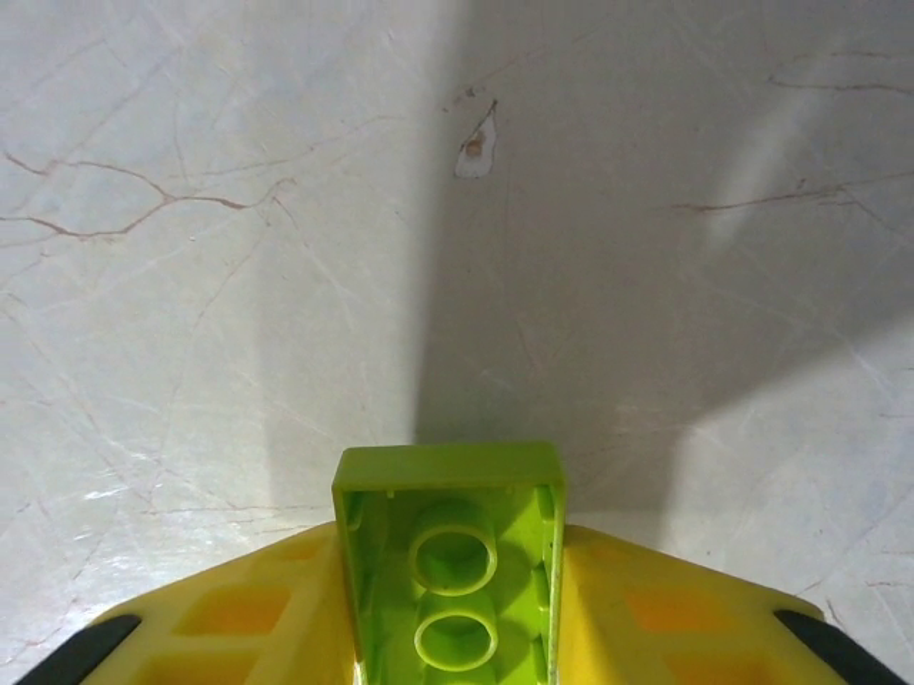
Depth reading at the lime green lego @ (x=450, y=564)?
8.6 cm
